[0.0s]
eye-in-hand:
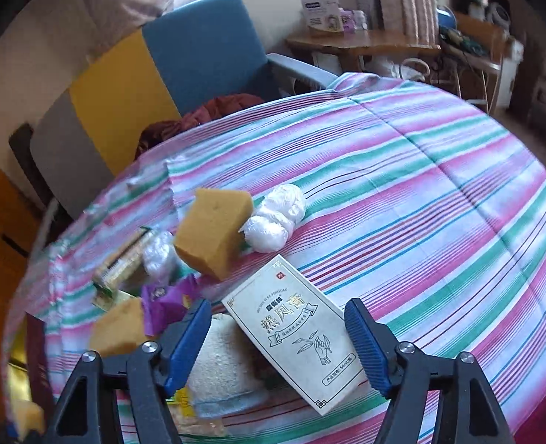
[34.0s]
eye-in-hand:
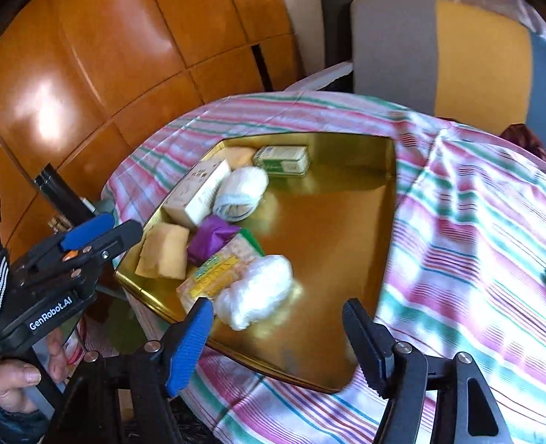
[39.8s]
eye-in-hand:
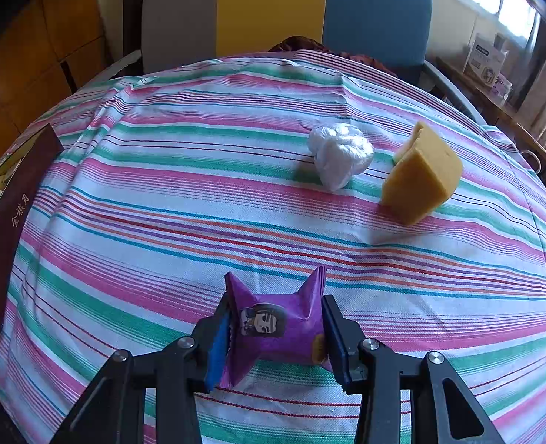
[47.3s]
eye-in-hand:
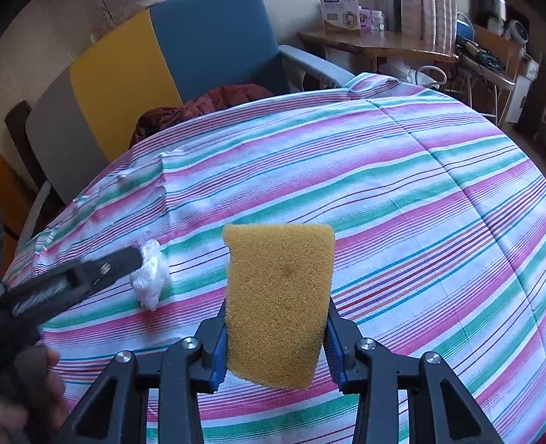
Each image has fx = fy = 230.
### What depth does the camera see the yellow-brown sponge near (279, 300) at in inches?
Around 3.8 inches

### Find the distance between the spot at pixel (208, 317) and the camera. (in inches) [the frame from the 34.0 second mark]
Around 4.1 inches

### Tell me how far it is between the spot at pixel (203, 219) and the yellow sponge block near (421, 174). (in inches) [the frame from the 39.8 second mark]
Around 5.7 inches

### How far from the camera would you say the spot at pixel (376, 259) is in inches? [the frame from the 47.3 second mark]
Around 6.7 inches

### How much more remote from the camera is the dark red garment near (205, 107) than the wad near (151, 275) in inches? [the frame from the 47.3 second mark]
Around 10.2 inches

